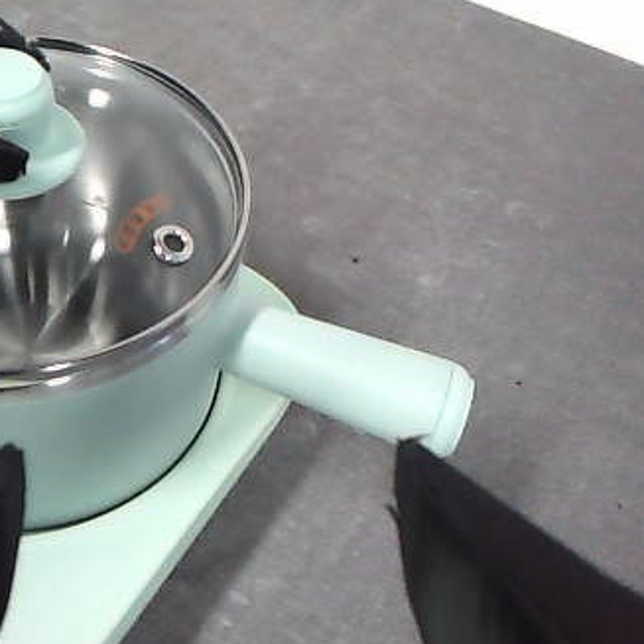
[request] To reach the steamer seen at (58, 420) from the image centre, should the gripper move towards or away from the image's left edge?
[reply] Towards.
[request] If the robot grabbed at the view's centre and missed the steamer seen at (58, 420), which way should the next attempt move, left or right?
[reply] Left.
